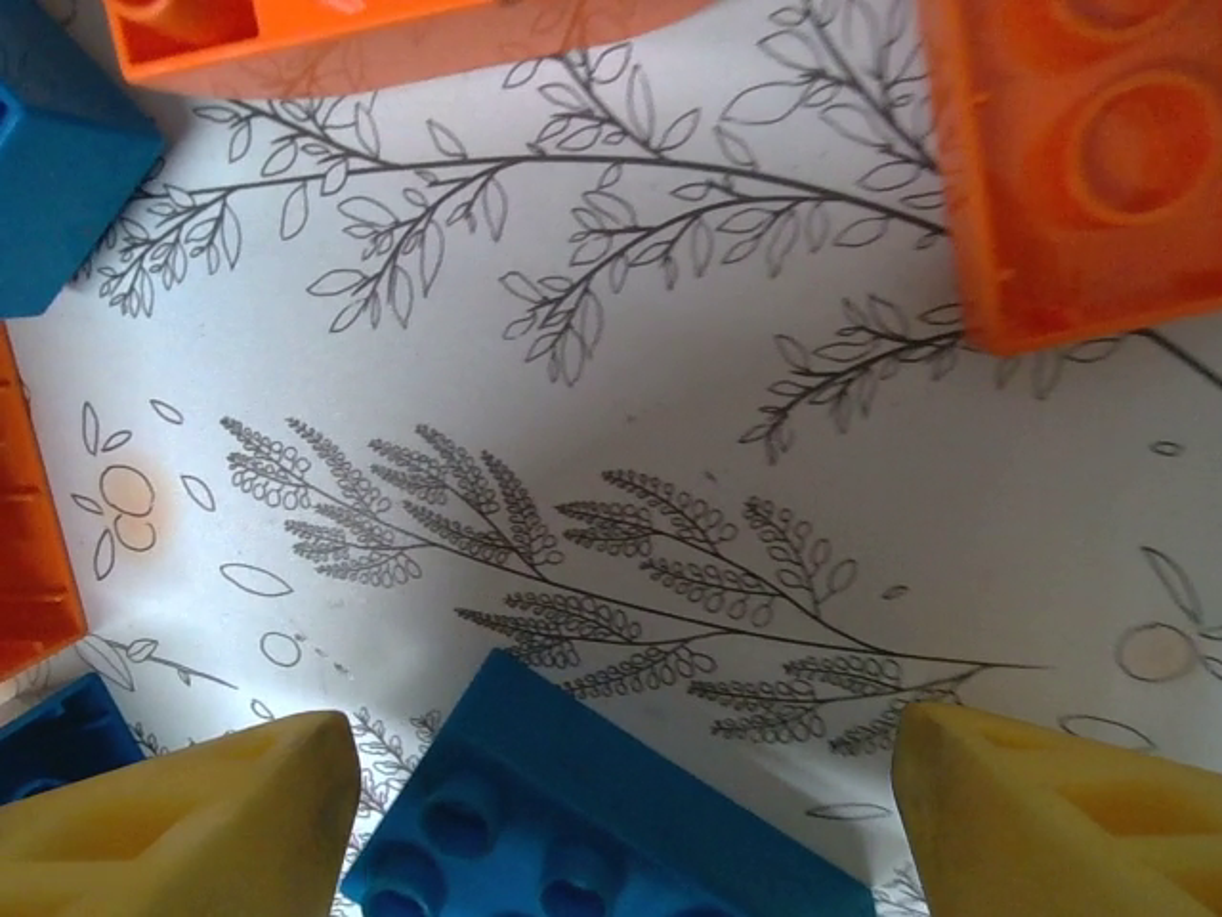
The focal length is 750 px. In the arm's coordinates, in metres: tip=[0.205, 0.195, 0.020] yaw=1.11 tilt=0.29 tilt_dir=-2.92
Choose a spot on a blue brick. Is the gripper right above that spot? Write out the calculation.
Blue brick: pixel (73, 736)
Going straight down, the gripper lands at: (638, 700)
Offset right in the image ≈ -0.086 m
Offset up in the image ≈ -0.010 m
Image right, in the arm's axes = (cos(yaw), sin(yaw)) = (cos(1.11), sin(1.11)) = (0.445, 0.896)
Image up, in the arm's axes = (-sin(yaw), cos(yaw)) = (-0.896, 0.445)
Move = offset right × image right + offset up × image up = -0.086 × (0.445, 0.896) + (-0.010) × (-0.896, 0.445) = (-0.029, -0.082) m
Goal = tip + move = (0.205, 0.195) + (-0.029, -0.082) = (0.176, 0.113) m
Length of the move = √((-0.029)² + (-0.082)²) = 0.087 m
Lined up (within 0.02 m)? 0.087 ≥ 0.02, so no
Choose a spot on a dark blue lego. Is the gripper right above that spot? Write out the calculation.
Dark blue lego: pixel (79, 148)
Going straight down, the gripper lands at: (638, 700)
Offset right in the image ≈ -0.060 m
Offset up in the image ≈ 0.071 m
Image right, in the arm's axes = (cos(yaw), sin(yaw)) = (cos(1.11), sin(1.11)) = (0.445, 0.896)
Image up, in the arm's axes = (-sin(yaw), cos(yaw)) = (-0.896, 0.445)
Move = offset right × image right + offset up × image up = -0.060 × (0.445, 0.896) + 0.071 × (-0.896, 0.445) = (-0.090, -0.022) m
Goal = tip + move = (0.205, 0.195) + (-0.090, -0.022) = (0.115, 0.173) m
Length of the move = √((-0.090)² + (-0.022)²) = 0.093 m
Lined up (within 0.02 m)? 0.093 ≥ 0.02, so no
